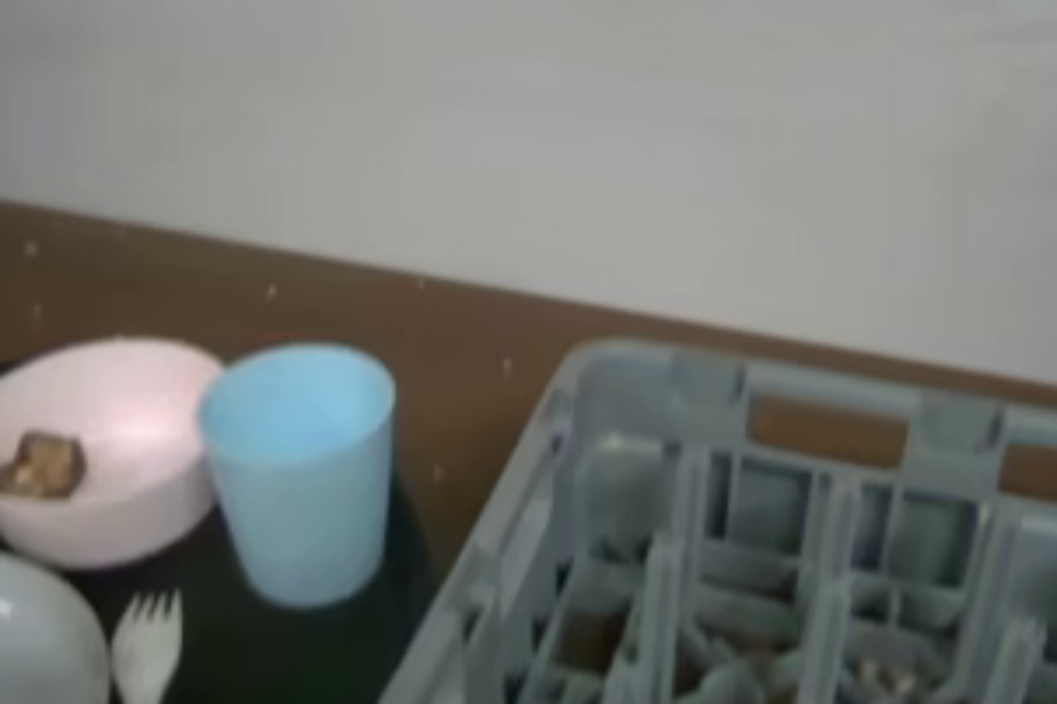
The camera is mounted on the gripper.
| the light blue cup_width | 67 millimeters |
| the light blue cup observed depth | 480 millimeters |
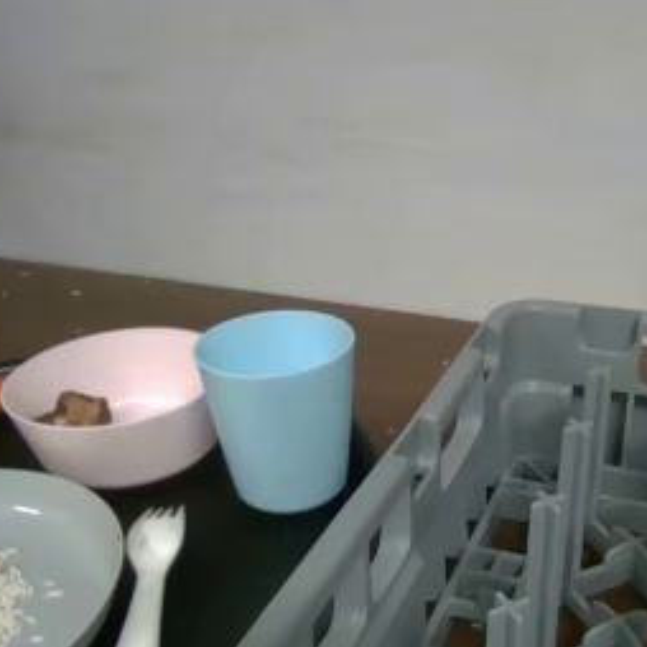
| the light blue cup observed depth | 380 millimeters |
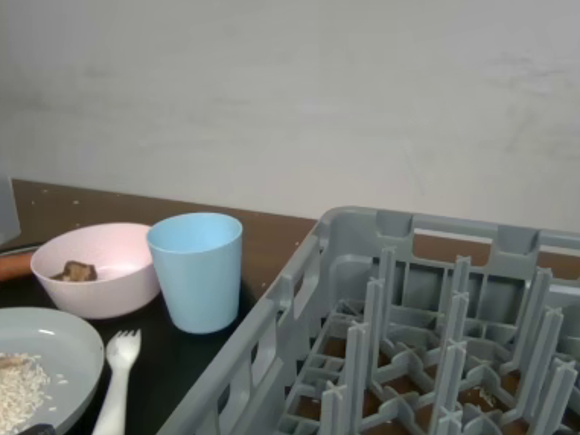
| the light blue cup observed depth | 436 millimeters |
